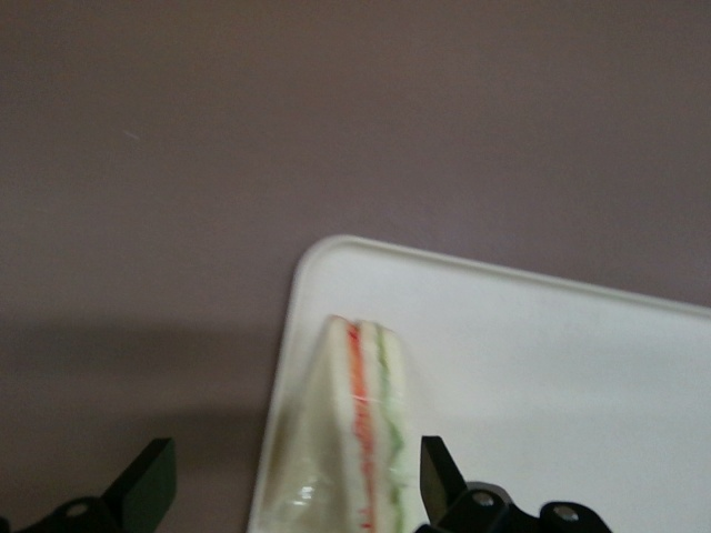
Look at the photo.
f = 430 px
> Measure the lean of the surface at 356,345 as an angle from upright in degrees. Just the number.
66
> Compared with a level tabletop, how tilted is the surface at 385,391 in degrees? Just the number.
40
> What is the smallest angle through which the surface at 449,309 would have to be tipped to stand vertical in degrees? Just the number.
90
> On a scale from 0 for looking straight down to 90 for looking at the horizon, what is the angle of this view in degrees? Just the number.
10
